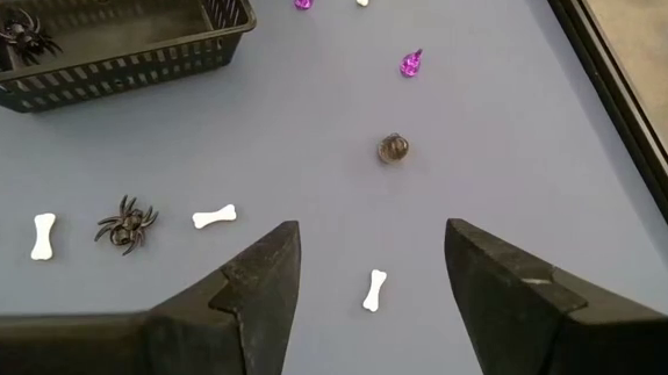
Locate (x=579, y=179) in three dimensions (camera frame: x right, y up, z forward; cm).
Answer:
(20.0, 0.7, 30.7)

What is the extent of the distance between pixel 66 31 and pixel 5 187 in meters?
0.107

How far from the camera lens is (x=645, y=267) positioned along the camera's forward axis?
0.971 feet

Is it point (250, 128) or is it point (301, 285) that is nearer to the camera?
point (301, 285)

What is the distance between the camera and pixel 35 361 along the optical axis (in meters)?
0.036

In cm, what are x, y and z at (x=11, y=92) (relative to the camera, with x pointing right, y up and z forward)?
(-16.6, 4.9, 19.3)

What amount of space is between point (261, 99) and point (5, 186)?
156 mm

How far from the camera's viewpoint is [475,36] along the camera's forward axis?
1.084 ft

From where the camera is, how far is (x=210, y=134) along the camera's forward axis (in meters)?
0.247

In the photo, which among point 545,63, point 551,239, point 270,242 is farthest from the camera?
point 545,63

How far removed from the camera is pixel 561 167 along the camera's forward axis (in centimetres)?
30.7

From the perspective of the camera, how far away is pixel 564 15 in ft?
1.174

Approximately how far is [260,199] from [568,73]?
0.993 ft

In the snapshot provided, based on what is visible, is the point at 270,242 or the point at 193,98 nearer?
the point at 270,242

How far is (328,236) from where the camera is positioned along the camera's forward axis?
0.244 meters

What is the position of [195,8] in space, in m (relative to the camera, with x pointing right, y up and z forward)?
(-0.100, 0.130, 0.272)

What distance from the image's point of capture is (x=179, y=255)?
0.721 feet

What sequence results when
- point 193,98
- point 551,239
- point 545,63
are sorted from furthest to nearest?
point 545,63 → point 551,239 → point 193,98

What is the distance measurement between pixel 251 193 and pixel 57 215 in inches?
4.24

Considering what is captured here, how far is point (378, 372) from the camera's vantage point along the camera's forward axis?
0.742 ft

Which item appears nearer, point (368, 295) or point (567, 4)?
point (368, 295)

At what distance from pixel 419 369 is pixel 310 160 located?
0.487 ft

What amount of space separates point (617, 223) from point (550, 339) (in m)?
0.308
